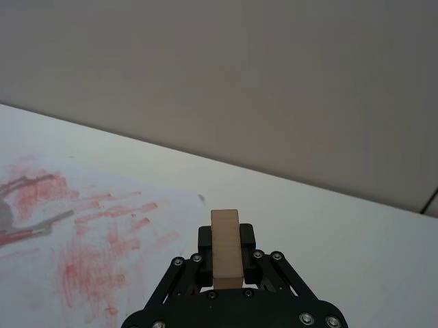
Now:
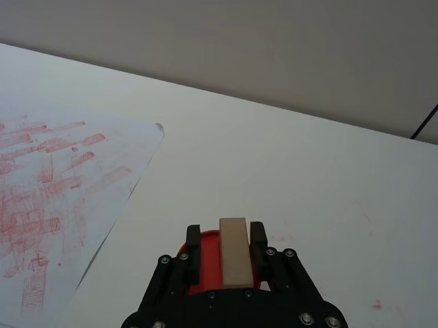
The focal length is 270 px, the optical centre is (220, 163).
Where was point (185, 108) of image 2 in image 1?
[221, 181]
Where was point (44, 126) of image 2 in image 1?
[109, 195]
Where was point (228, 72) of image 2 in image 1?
[255, 151]
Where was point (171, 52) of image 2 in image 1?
[210, 135]
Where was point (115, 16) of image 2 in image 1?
[168, 108]
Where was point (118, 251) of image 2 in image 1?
hidden
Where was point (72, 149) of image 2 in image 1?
[132, 215]
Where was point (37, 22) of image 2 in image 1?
[105, 109]
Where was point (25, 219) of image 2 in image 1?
[98, 274]
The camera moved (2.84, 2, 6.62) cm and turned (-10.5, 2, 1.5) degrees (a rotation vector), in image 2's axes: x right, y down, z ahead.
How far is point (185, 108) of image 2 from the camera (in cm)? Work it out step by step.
Match in image 1: (221, 181)
Lens distortion: small
Corrected for the turn = (221, 181) rotated by (10.5, -2, -1.5) degrees = (211, 131)
Parallax in x = 211 - 185 = 26 px
Pixels from centre = 211 - 220 = -9 px
Depth = (focal length * move right - pixels from centre * move ahead) / parallax = (270 * 2.84 - (-9) * 6.62) / 26 = (766.8 - (-59.58)) / 26 = 826.38 / 26 = 31.8 cm
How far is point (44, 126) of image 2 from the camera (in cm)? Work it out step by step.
Match in image 1: (109, 195)
Lens distortion: small
Corrected for the turn = (109, 195) rotated by (10.5, -2, -1.5) degrees = (99, 149)
Parallax in x = 99 - 44 = 55 px
Pixels from centre = 99 - 220 = -121 px
Depth = (focal length * move right - pixels from centre * move ahead) / parallax = (270 * 2.84 - (-121) * 6.62) / 55 = (766.8 - (-801.02)) / 55 = 1567.82 / 55 = 28.5 cm
